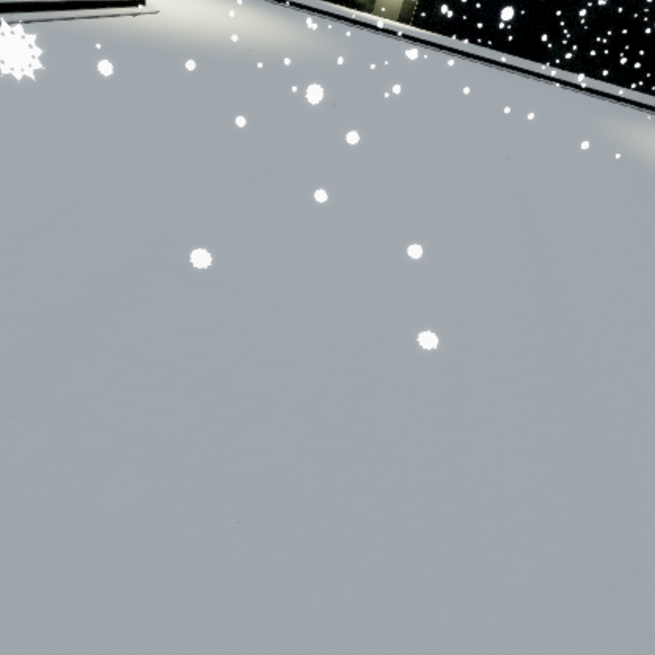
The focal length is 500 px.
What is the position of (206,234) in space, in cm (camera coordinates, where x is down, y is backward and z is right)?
(-90, -497, -121)

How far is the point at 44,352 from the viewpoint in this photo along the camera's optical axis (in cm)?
316

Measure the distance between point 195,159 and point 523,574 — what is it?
19.3ft

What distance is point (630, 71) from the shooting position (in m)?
29.5

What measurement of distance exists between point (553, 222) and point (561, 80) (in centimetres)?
2011

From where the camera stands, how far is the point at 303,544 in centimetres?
254

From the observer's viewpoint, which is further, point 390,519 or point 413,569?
point 390,519

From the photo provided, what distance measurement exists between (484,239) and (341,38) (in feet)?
54.8

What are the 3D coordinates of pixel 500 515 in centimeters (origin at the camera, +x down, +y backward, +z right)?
(116, -306, 104)

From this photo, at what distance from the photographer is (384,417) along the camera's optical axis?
11.5 ft

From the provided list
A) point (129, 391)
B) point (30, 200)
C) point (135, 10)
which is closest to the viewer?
point (129, 391)

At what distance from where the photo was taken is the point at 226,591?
2241 millimetres

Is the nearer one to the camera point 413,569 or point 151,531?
point 151,531

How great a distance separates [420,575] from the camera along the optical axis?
2.58 meters

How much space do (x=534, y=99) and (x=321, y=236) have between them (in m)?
16.7

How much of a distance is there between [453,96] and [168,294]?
13823 millimetres

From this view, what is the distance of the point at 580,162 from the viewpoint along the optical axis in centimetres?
1212

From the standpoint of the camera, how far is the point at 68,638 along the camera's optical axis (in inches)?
74.7

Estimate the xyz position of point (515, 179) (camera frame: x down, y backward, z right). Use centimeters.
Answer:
(-260, -955, 334)

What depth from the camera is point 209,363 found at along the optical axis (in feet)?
11.4

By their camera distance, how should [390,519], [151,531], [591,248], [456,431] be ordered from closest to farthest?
[151,531]
[390,519]
[456,431]
[591,248]

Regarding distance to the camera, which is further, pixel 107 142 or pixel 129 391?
pixel 107 142

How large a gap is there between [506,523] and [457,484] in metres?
0.35
